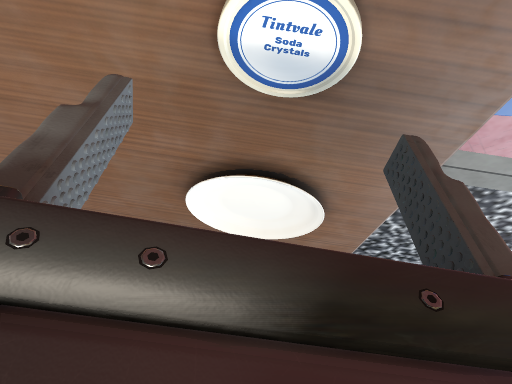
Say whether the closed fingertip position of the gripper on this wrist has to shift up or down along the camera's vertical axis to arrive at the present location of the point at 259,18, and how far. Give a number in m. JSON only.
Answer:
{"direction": "up", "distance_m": 0.098}

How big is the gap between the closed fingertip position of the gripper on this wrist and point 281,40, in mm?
152

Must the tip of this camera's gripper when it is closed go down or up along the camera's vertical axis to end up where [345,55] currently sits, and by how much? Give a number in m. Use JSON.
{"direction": "up", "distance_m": 0.079}

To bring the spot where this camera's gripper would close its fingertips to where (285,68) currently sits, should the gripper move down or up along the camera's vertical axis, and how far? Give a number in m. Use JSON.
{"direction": "up", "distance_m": 0.075}

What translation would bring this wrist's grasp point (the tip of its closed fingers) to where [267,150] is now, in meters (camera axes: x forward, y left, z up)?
(0.263, -0.008, 0.021)

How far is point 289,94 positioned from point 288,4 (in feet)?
0.276

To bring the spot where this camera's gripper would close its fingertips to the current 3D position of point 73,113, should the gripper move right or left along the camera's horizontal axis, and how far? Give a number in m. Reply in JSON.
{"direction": "left", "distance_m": 0.061}

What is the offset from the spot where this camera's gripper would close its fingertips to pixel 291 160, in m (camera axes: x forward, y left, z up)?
(0.275, -0.037, 0.010)

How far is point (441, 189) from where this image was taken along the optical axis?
122 mm

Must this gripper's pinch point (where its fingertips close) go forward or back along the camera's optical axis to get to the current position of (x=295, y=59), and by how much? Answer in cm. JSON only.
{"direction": "forward", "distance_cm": 13.6}

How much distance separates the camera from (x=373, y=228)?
56.3 cm

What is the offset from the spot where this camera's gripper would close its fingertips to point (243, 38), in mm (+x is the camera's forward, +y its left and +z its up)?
(125, 15, 91)

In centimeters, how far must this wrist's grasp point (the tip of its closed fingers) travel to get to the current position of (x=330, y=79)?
17.4

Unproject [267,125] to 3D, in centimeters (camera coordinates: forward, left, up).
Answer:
(37.4, -1.2, 7.0)

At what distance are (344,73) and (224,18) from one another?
0.342 ft

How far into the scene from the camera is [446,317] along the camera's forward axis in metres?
0.063

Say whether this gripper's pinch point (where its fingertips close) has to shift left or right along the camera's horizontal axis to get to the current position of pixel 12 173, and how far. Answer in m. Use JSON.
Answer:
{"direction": "left", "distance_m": 0.063}

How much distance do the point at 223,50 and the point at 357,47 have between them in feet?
0.340

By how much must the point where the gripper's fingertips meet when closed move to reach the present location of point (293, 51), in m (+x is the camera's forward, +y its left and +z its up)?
(0.130, -0.024, 0.083)

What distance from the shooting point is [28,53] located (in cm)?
32.5
